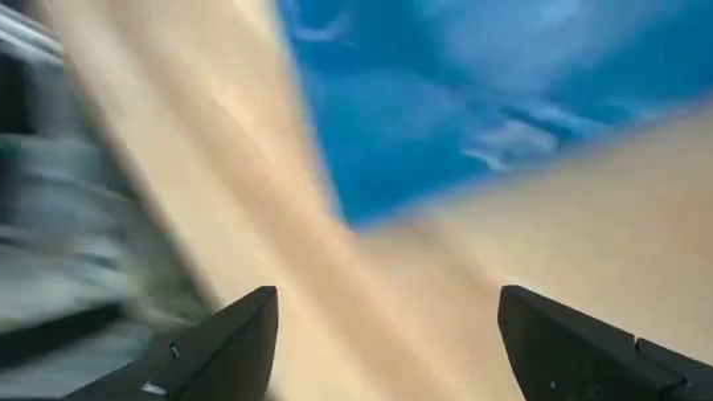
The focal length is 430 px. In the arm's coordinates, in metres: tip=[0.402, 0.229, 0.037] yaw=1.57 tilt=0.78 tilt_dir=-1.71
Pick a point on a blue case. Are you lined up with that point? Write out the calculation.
Blue case: at (505, 93)
Spot straight below the gripper: (494, 267)
Offset right in the image ≈ 0.000 m
Offset up in the image ≈ 0.055 m
Image right, in the arm's axes = (cos(yaw), sin(yaw)) = (cos(1.57), sin(1.57)) = (0.001, 1.000)
Image up, in the arm's axes = (-sin(yaw), cos(yaw)) = (-1.000, 0.001)
Move = offset right · image right + offset up · image up = 0.000 · (0.001, 1.000) + 0.055 · (-1.000, 0.001) = (-0.055, 0.000) m
New position = tip + move = (0.402, 0.229) + (-0.055, 0.000) = (0.347, 0.229) m
Distance to move = √((-0.055)² + 0.000²) = 0.055 m
Lined up (within 0.02 m)? 0.055 ≥ 0.02, so no
